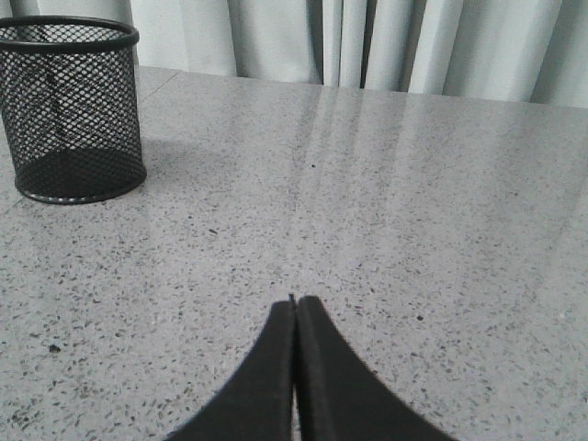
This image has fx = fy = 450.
the spot at column 458, row 84 z distance from camera (cm): 61.1
the spot at column 65, row 180 depth estimate (cm): 27.4
the spot at column 18, row 80 depth (cm): 24.0
range to the spot at column 568, row 329 (cm): 21.7
which nearer the spot at column 407, row 28 vs the spot at column 306, row 294: spot at column 306, row 294
range the spot at column 458, row 84 to the spot at column 91, row 48 (cm): 50.1
the spot at column 91, row 48 z distance from camera (cm): 24.0
Distance (the spot at column 65, row 180, the spot at column 407, row 28) (cm): 46.2
